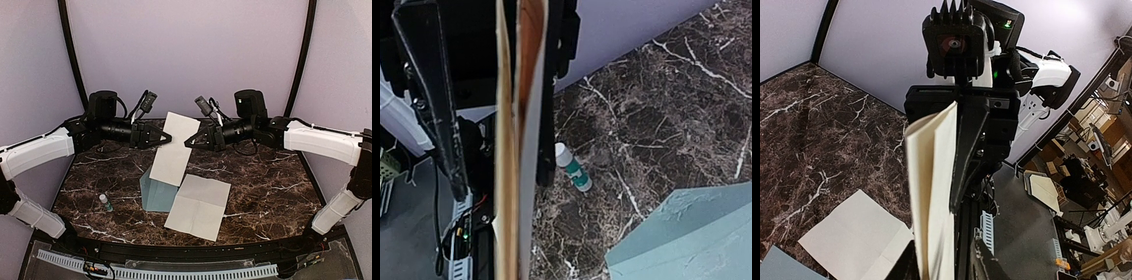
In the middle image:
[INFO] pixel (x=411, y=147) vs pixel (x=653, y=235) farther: pixel (x=411, y=147)
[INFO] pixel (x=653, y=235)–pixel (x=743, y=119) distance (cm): 20.4
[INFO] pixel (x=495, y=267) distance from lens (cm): 47.5
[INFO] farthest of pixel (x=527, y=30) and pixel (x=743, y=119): pixel (x=743, y=119)
